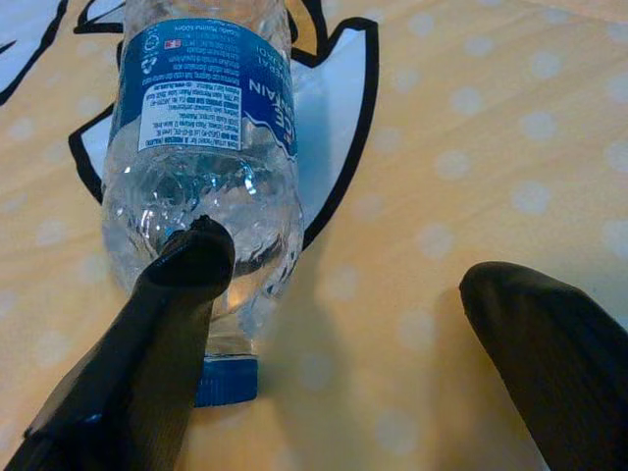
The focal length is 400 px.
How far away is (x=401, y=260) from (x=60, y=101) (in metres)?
0.177

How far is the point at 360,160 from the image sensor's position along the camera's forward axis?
13.9 cm

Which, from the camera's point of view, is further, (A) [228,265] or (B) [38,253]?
(B) [38,253]

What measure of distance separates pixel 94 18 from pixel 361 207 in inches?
7.76

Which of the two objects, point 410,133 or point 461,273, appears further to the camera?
point 410,133

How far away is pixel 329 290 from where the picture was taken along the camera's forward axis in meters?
0.119

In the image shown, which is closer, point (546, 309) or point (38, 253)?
point (546, 309)

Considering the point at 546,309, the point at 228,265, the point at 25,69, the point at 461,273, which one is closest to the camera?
the point at 546,309

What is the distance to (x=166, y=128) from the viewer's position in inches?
4.04

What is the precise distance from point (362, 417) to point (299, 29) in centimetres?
15.9

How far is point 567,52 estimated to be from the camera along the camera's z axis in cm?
14.6

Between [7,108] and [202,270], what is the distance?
0.591ft

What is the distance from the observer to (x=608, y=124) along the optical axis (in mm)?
129

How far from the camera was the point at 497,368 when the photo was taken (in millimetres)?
93

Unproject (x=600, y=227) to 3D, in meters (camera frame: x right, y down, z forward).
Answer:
(0.080, -0.003, 0.114)

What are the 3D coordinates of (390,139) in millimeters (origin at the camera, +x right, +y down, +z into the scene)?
(25, -34, 141)

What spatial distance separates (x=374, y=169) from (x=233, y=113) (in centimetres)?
5.1

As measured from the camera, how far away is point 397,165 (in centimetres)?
13.5

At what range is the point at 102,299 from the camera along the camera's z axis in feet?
0.428

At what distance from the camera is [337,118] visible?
14.9 cm

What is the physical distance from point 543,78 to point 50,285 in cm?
18.7

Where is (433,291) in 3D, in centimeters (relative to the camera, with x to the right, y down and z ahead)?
(3.2, 1.5, 11.3)

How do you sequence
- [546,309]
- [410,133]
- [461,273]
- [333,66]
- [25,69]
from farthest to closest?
[25,69] → [333,66] → [410,133] → [461,273] → [546,309]
